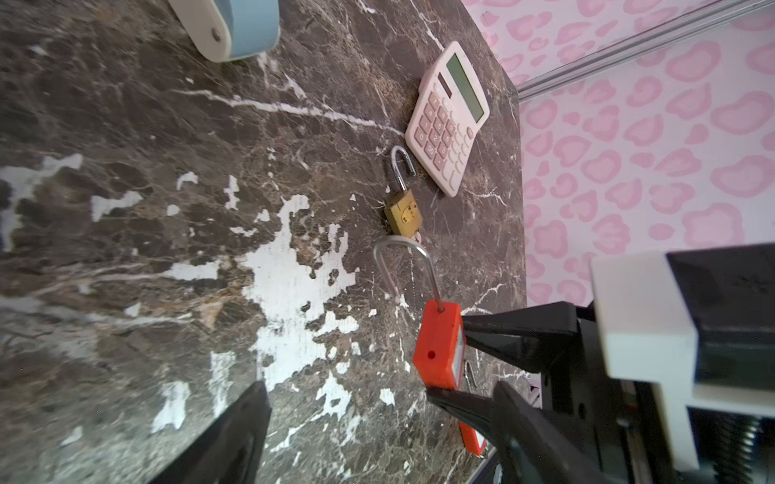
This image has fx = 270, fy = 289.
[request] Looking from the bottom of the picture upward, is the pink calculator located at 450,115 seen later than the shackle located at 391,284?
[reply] yes
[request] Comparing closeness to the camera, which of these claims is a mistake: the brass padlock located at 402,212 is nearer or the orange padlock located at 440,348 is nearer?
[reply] the brass padlock is nearer
